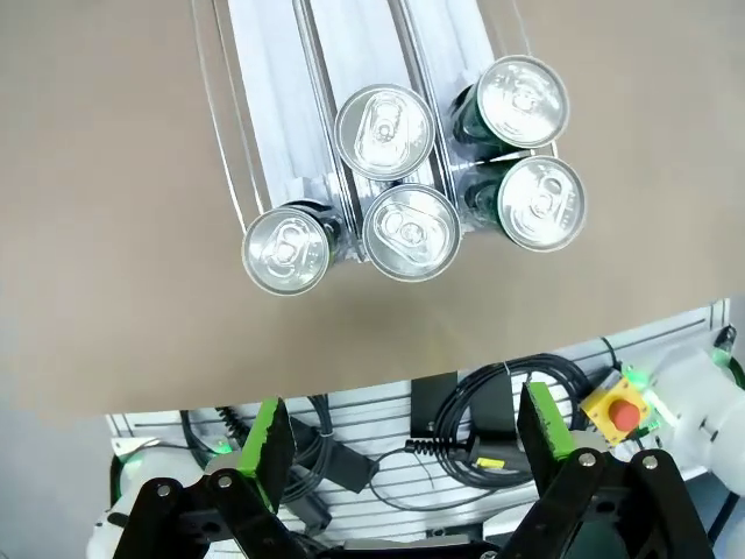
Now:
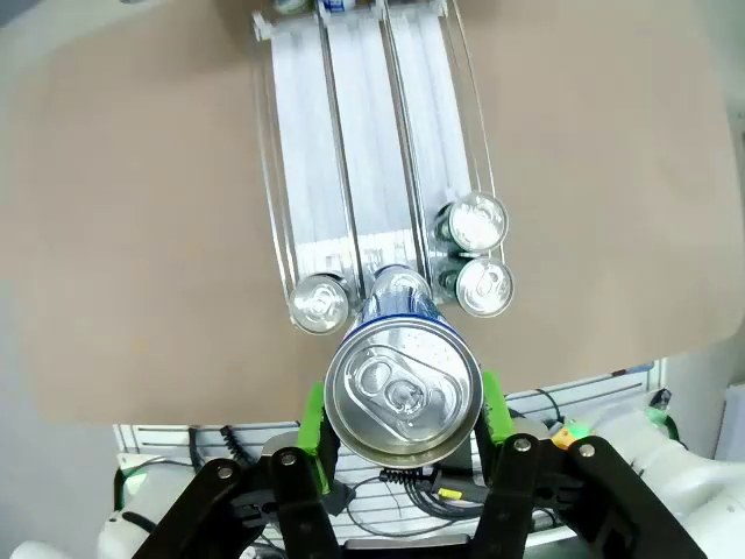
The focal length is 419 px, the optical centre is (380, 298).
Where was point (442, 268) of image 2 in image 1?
[470, 182]
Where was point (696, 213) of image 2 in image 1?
out of view
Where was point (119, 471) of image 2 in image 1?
[115, 457]
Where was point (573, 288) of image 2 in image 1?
[640, 205]
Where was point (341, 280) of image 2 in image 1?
[326, 209]
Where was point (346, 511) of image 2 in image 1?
[369, 486]
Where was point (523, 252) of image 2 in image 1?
[575, 157]
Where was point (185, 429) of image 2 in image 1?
[175, 409]
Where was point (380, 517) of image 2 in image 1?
[408, 490]
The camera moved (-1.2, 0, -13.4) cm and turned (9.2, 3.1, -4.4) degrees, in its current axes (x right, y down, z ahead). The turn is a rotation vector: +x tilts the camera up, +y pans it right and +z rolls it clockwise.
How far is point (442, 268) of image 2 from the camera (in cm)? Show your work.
Match in image 1: (470, 182)
Lens distortion: small
With the camera's turn undone = (470, 182) rotated by (-9.2, -3.1, 4.4) degrees = (450, 259)
Shift in y = 259 - 268 = -9 px, too small to triangulate
Depth by eye ≈ 48.2 cm
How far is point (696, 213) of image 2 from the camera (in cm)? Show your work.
Match in image 1: out of view, so can't triangulate
Depth by eye ≈ 48.7 cm
